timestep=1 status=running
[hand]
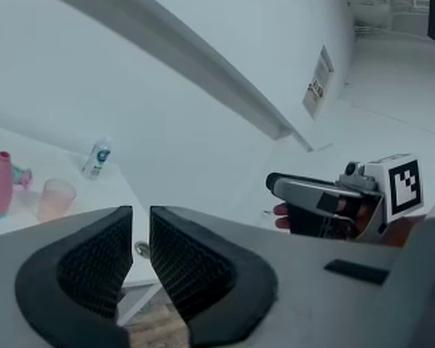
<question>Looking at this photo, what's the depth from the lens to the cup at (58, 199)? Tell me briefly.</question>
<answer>About 37.2 centimeters from the camera.</answer>
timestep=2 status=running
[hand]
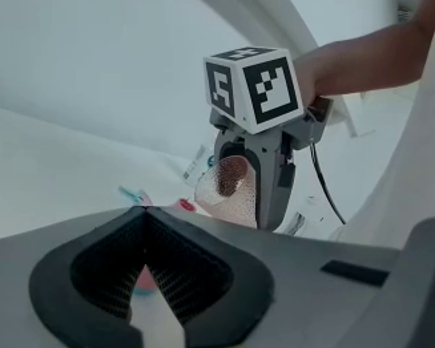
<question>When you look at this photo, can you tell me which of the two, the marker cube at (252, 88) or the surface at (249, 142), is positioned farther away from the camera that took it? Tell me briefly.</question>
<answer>Probably the surface at (249, 142).</answer>
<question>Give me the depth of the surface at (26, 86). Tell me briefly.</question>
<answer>Close to 34.2 centimeters.</answer>
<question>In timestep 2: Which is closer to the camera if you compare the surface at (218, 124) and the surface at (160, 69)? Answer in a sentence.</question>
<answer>The surface at (218, 124) is in front.</answer>
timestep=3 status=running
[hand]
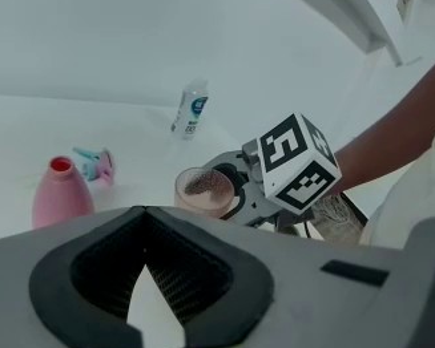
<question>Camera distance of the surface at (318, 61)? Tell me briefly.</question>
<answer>Depth: 101.5 centimeters.</answer>
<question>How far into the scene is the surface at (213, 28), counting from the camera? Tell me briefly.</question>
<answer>57.7 centimeters or so.</answer>
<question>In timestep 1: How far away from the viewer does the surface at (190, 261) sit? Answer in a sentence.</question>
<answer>I'd say 8.6 centimeters.</answer>
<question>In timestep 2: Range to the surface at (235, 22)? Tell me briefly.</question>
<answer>Approximately 65.5 centimeters.</answer>
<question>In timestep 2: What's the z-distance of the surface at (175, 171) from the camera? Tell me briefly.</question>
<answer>Somewhere near 68.3 centimeters.</answer>
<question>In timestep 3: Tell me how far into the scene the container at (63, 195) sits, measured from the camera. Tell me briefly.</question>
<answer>17.0 centimeters, roughly.</answer>
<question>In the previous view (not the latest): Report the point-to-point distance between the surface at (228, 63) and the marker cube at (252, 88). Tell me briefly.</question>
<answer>Roughly 3.1 centimeters in a straight line.</answer>
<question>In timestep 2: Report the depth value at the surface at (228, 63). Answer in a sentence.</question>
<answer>It's 16.6 centimeters away.</answer>
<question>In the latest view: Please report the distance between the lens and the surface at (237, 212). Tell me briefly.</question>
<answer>Approximately 26.6 centimeters.</answer>
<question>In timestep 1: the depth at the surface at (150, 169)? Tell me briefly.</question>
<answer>Looks like 110.5 centimeters.</answer>
